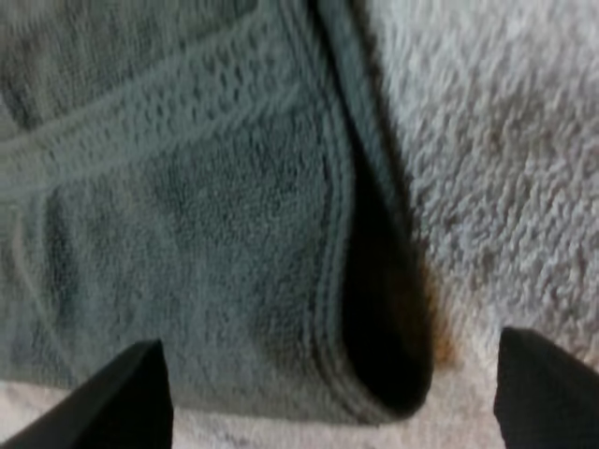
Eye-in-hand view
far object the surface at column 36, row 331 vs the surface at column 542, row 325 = surface at column 36, row 331
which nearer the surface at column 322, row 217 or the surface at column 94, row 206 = surface at column 322, row 217
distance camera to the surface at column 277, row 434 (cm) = 18.9
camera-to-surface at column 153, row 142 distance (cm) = 16.4
